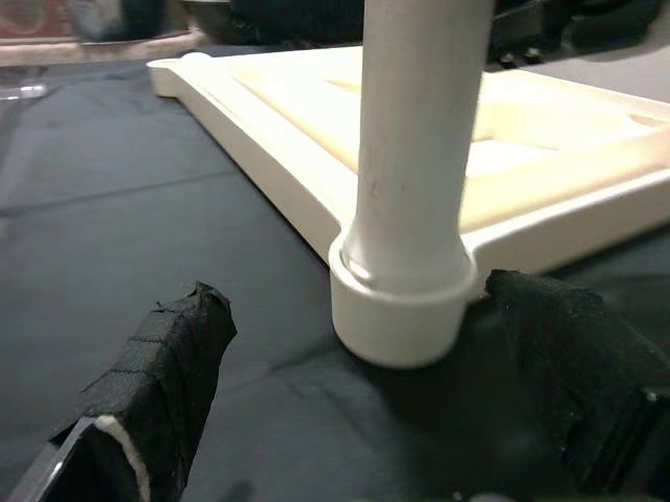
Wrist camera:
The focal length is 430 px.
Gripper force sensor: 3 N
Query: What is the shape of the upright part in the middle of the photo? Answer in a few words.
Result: A round tube, like a cylinder
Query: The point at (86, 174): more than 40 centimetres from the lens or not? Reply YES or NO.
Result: NO
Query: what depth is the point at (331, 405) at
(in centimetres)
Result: It's 13.9 centimetres away.
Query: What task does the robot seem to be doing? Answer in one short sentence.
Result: It seems to be assembling a white plastic frame by fitting a pole into its corner.
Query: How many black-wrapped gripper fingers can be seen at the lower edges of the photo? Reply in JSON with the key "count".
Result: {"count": 2}
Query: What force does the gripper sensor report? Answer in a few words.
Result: 3 N
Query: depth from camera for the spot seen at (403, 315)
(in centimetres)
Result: Somewhere near 12.9 centimetres.
